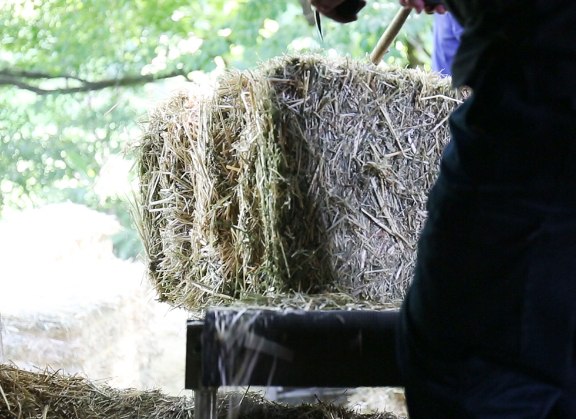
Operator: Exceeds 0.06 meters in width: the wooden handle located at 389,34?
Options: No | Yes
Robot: No
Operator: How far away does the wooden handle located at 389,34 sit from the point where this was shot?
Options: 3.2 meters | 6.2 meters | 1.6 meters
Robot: 1.6 meters
